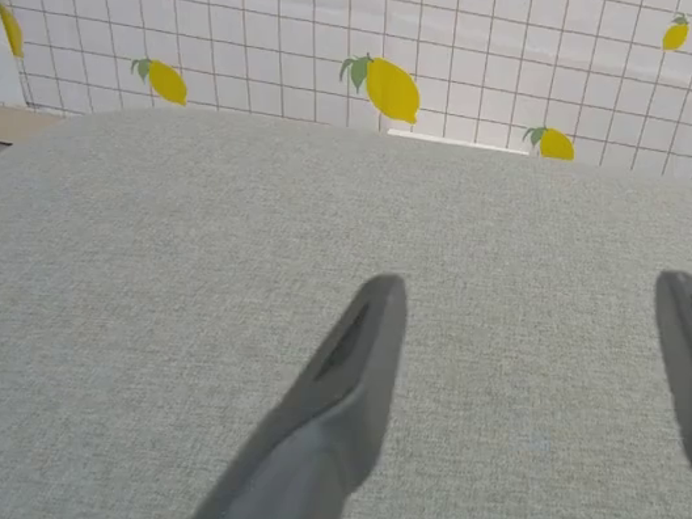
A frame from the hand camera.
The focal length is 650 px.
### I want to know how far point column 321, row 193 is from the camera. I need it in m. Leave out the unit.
0.375

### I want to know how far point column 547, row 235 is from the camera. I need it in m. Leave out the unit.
0.335

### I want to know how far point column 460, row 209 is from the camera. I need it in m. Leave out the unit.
0.360

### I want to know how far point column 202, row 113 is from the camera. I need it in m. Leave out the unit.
0.498

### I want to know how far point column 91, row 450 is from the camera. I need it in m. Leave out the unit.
0.236

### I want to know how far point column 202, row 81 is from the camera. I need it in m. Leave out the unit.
1.035

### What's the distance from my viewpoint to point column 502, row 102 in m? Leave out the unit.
0.920

